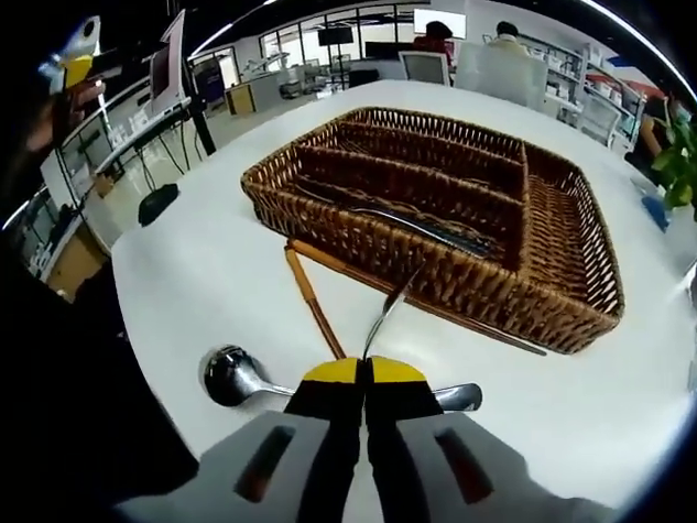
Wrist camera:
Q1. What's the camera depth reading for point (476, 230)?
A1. 18.6cm, roughly.

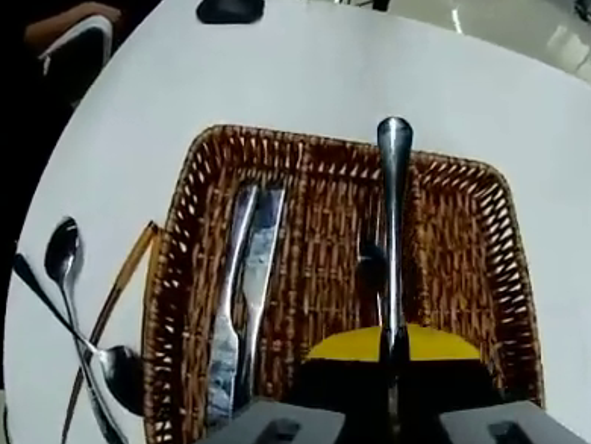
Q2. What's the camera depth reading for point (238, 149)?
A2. 24.9cm, roughly.

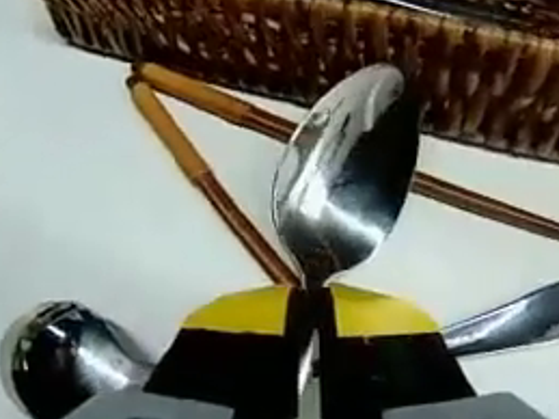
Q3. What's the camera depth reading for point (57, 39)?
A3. 21.1cm, roughly.

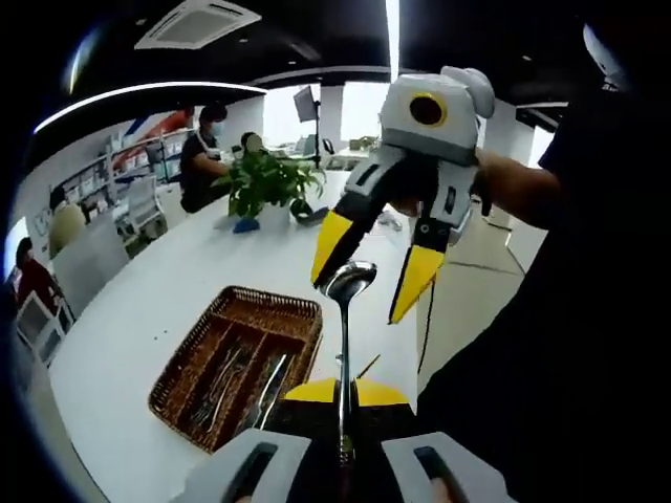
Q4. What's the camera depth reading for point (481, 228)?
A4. 274.4cm, roughly.

